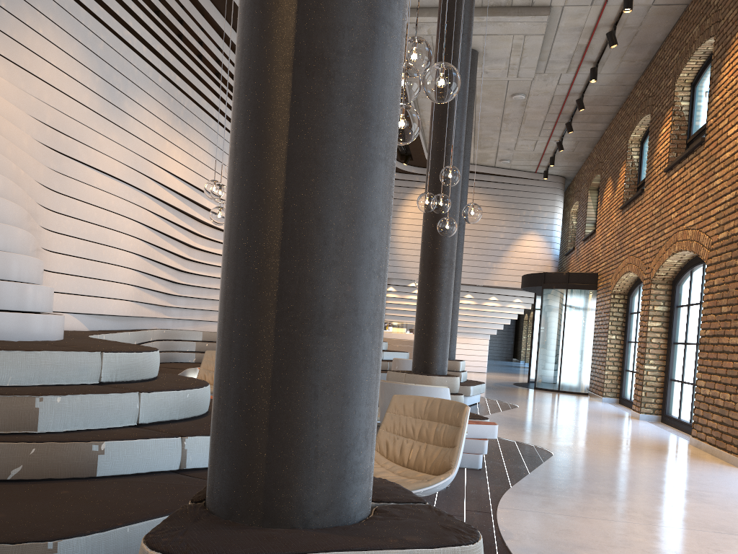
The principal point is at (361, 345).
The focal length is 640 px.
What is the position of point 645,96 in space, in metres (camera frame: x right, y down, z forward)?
(5.09, -4.47, 11.40)

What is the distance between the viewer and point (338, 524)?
4.33ft

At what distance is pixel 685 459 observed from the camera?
6662 mm

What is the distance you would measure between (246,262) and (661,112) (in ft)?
35.6

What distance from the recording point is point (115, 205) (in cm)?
669

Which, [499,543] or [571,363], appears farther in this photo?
[571,363]

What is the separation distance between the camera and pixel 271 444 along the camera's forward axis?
50.3 inches

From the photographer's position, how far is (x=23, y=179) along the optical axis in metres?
4.93

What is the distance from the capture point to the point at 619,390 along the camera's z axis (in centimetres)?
1287

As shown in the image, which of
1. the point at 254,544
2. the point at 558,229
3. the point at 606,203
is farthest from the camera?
the point at 558,229

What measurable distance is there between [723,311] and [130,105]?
22.6ft

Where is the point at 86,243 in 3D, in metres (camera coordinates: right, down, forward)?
(-2.70, -1.00, 6.24)

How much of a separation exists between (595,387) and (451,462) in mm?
11403

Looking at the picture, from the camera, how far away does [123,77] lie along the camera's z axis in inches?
262

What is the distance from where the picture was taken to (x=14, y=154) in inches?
191

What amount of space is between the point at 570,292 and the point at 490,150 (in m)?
4.86

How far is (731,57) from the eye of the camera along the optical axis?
24.5ft

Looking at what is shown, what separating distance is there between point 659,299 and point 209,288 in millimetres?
7281

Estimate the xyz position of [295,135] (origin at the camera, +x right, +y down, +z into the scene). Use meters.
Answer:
(-0.13, -0.42, 1.26)

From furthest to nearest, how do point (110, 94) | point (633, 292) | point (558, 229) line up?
point (558, 229), point (633, 292), point (110, 94)

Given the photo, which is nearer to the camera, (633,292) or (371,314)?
(371,314)

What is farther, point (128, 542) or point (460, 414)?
point (460, 414)

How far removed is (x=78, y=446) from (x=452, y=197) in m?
4.77
